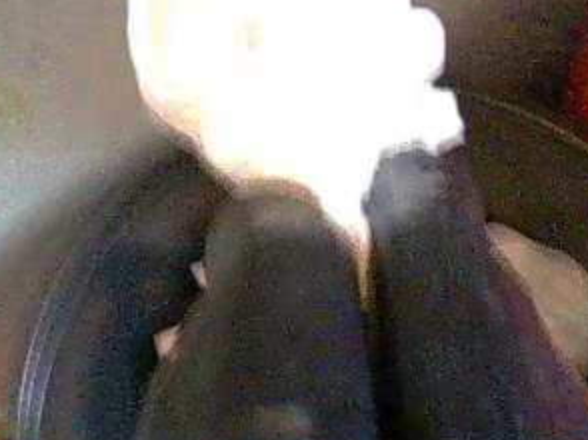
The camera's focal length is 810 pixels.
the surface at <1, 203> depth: 35.2 cm
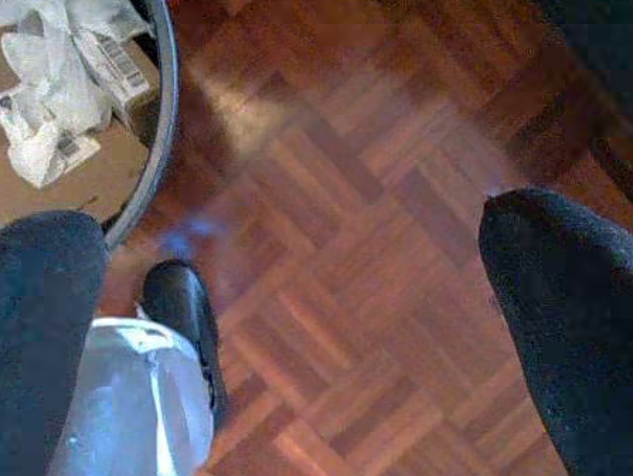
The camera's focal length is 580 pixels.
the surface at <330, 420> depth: 64.4 cm
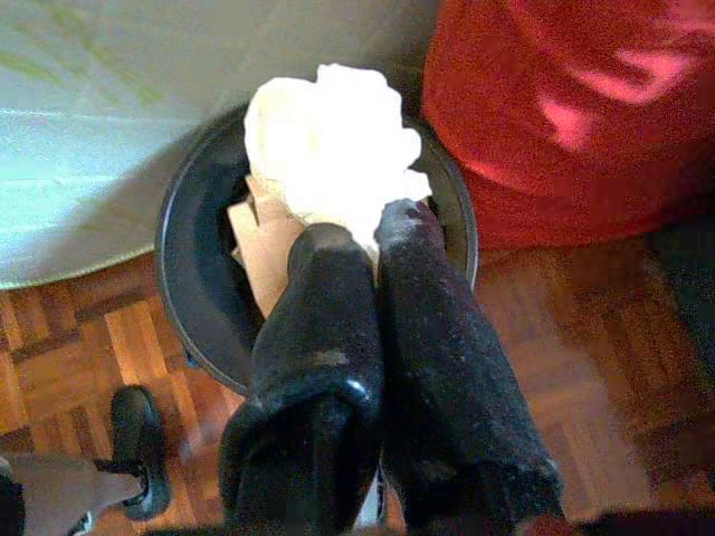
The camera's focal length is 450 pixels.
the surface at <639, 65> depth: 22.8 cm
